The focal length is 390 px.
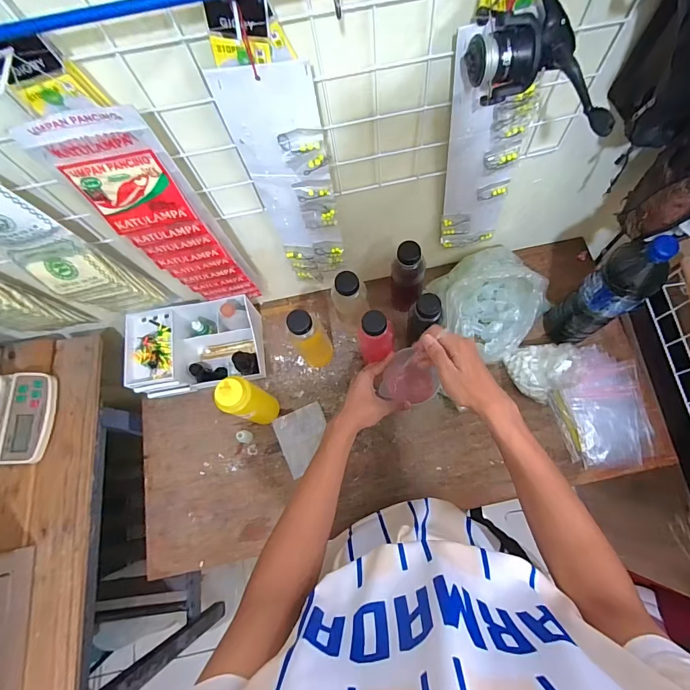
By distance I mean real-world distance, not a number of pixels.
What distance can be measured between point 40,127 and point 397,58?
1.156 ft

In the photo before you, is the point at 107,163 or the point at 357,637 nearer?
the point at 357,637

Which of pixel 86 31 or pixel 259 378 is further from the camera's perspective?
pixel 259 378

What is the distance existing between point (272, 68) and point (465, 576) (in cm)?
51.0

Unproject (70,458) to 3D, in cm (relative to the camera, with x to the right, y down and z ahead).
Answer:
(-47.0, 20.0, 70.6)

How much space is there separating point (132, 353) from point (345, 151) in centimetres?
52.7

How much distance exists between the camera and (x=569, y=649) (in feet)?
0.91

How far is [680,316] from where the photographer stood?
0.67 metres

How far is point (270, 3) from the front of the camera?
35.1cm

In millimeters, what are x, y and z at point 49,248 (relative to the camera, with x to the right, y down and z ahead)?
(-370, -120, 529)

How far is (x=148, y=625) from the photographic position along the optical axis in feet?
4.25

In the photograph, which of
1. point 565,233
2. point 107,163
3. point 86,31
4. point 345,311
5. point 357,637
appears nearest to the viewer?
point 357,637

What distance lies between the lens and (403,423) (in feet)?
2.43

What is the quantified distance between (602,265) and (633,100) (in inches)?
8.01

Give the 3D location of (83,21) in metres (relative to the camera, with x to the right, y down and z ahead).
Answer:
(-0.211, -0.263, 0.346)

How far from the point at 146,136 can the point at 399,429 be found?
0.58 m

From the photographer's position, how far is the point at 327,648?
0.29 m

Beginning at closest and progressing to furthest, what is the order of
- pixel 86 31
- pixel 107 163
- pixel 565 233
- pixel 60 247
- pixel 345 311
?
pixel 86 31, pixel 107 163, pixel 60 247, pixel 345 311, pixel 565 233

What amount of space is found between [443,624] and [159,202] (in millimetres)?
514

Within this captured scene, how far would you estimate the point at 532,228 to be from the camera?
2.450 ft

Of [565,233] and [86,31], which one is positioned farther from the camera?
[565,233]

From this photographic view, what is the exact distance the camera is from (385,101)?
45.4 cm

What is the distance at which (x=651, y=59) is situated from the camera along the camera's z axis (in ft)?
1.35
